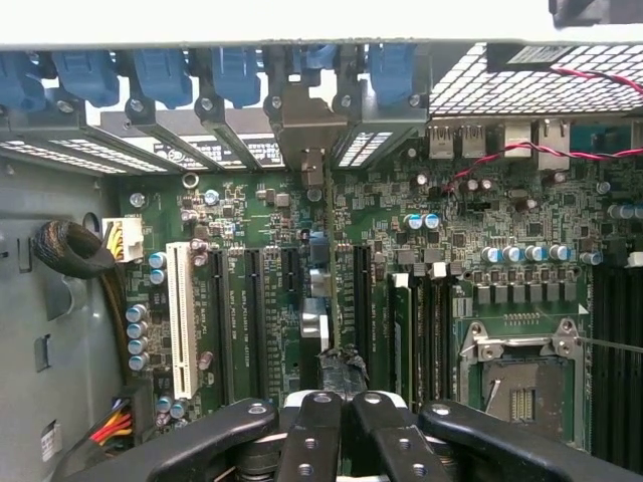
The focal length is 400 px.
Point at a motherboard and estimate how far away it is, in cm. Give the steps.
Position in the image: (445, 281)
Endpoints: (126, 274), (591, 295)
Apparent span = √((591 - 126)² + (295 - 274)²) = 465 px
True span ≈ 27.4 cm
Depth = focal length · true span / apparent span = 400 · 27.4 / 465 = 23.6 cm
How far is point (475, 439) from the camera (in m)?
0.090
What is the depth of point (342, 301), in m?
0.230
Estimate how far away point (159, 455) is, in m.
0.080
